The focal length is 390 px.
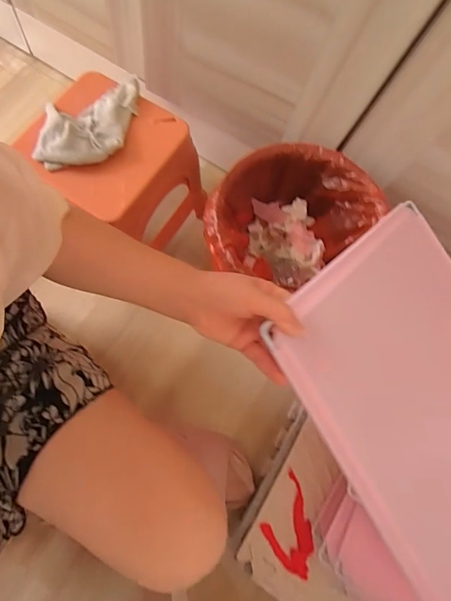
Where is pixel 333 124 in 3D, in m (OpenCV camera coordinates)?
(0.164, -0.285, 0.601)

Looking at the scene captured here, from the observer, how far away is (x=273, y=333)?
351 millimetres

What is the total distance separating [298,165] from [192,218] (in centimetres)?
33.2

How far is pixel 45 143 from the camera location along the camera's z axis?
52.1 centimetres

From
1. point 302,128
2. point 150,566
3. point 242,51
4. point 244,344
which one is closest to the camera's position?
point 150,566

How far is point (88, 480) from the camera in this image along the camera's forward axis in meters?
0.318

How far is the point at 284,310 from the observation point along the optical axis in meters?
0.341

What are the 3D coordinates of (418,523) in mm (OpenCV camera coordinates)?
(158, 182, 398)

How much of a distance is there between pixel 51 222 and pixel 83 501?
0.220 metres

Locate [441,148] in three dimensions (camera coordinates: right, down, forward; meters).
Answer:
(0.293, -0.220, 0.556)

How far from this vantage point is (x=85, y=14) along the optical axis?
66.2 cm

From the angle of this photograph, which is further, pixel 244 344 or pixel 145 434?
pixel 244 344

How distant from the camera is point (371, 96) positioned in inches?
20.90

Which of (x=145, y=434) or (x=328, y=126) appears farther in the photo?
(x=328, y=126)

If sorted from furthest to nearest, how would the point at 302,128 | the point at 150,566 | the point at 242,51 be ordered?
the point at 302,128 → the point at 242,51 → the point at 150,566

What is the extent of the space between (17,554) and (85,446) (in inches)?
20.91

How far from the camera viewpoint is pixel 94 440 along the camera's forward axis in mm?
327

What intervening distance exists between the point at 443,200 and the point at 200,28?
0.467 m

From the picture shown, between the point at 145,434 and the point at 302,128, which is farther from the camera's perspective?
the point at 302,128

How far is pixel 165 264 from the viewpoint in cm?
34.8

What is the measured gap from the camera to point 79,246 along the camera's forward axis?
0.325 m

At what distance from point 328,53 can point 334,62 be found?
0.015 m

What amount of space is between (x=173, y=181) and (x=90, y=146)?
0.159 metres
